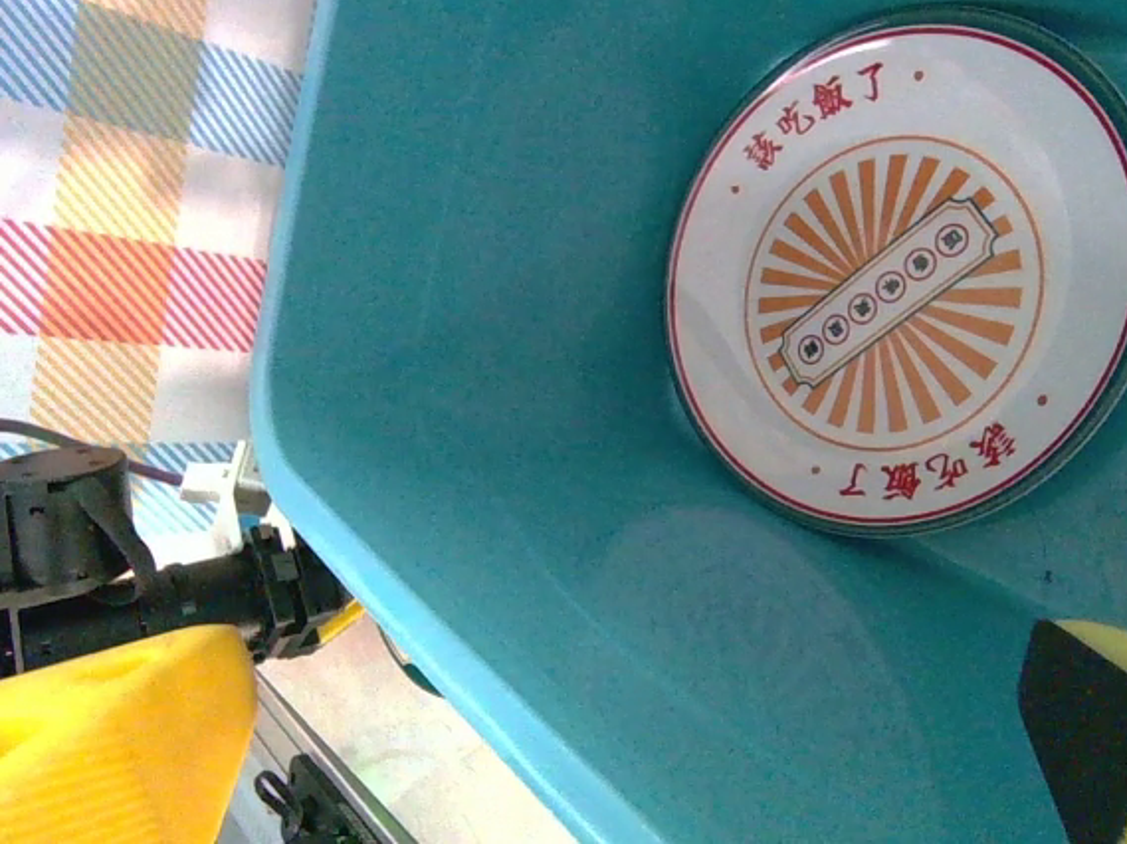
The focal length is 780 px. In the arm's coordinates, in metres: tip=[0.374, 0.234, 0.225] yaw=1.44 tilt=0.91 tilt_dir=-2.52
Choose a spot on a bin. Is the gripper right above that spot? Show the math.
Bin: pixel (496, 488)
Spot straight below the gripper: (1068, 551)
Gap right in the image ≈ -0.137 m
Gap up in the image ≈ 0.022 m
Image right, in the arm's axes = (cos(yaw), sin(yaw)) = (cos(1.44), sin(1.44)) = (0.130, 0.991)
Image up, in the arm's axes = (-sin(yaw), cos(yaw)) = (-0.991, 0.130)
Move = gap right × image right + gap up × image up = -0.137 × (0.130, 0.991) + 0.022 × (-0.991, 0.130) = (-0.040, -0.133) m
Target = tip + move = (0.374, 0.234) + (-0.040, -0.133) = (0.334, 0.101) m
Distance to move = √((-0.040)² + (-0.133)²) = 0.139 m
Lined up (within 0.02 m)? 0.139 ≥ 0.02, so no
